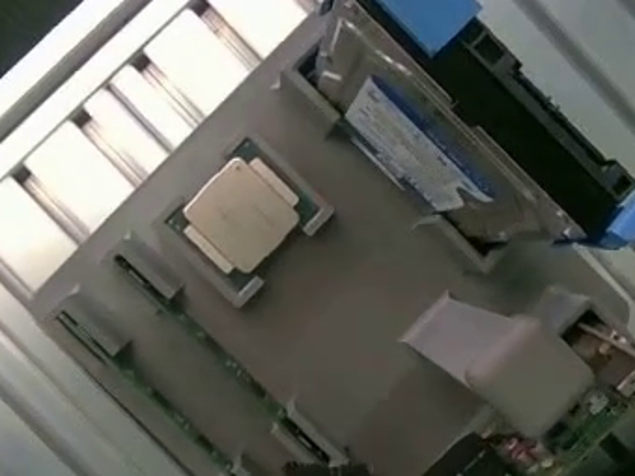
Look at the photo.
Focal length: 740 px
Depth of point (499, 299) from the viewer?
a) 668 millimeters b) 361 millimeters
b)
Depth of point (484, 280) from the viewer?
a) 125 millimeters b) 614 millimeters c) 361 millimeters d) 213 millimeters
c)
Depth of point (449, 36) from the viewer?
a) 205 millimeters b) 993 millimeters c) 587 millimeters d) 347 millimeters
a)
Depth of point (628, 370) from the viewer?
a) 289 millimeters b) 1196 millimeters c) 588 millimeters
a)
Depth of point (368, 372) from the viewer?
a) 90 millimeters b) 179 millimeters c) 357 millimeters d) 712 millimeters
c)
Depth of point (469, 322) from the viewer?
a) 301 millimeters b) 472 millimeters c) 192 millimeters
a)
